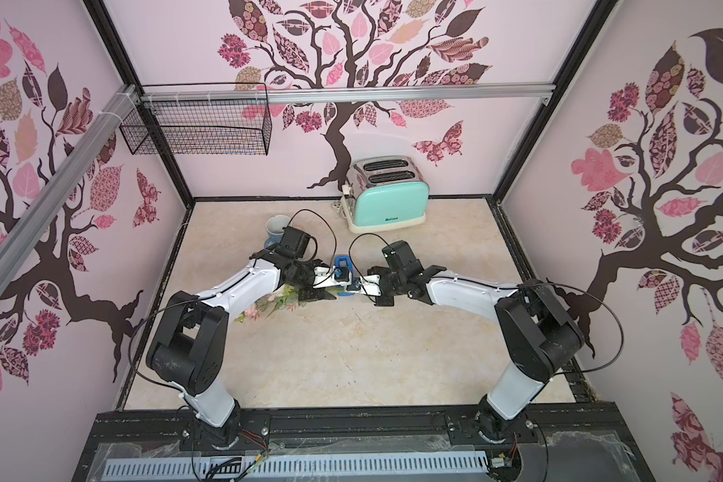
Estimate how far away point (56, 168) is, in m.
0.671
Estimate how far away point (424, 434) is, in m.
0.750
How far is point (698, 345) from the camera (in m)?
0.606
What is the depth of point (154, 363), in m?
0.472
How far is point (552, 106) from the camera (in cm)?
96.3
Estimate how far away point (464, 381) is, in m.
0.825
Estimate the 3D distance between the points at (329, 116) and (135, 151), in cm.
56.2
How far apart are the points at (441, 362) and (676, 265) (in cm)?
52.7
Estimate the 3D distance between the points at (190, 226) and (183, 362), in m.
0.781
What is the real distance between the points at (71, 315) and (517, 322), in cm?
86.9
